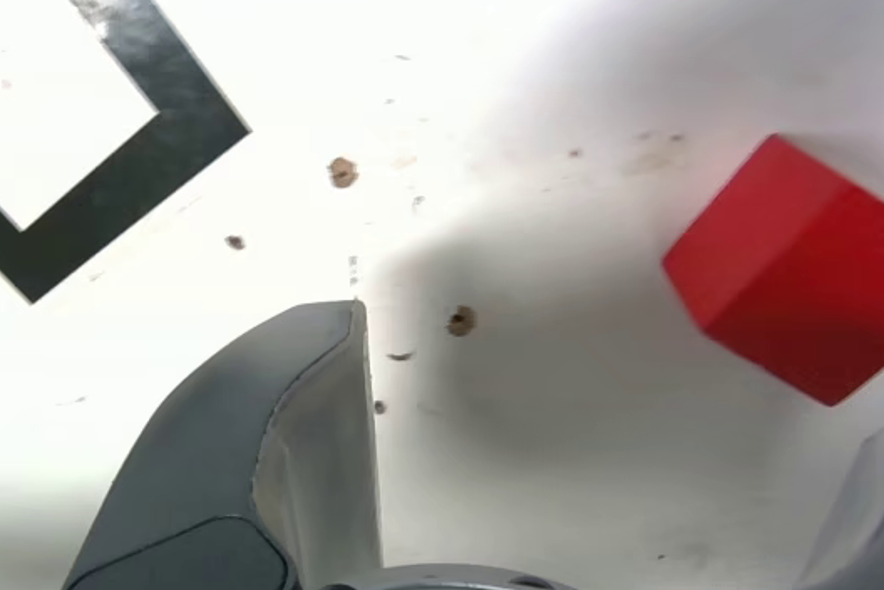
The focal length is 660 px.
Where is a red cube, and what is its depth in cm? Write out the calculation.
Position in the image: (801, 269)
Endpoints: (748, 359), (857, 184)
Size in the image = sqrt((857 - 748)^2 + (359 - 184)^2) = 206 px
Physical size: about 4.1 cm
Distance from the camera = focal length * physical size / size in the image = 660 * 4.1 / 206 = 13.1 cm
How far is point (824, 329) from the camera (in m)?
0.141
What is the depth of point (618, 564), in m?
0.242
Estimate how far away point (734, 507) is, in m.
0.221
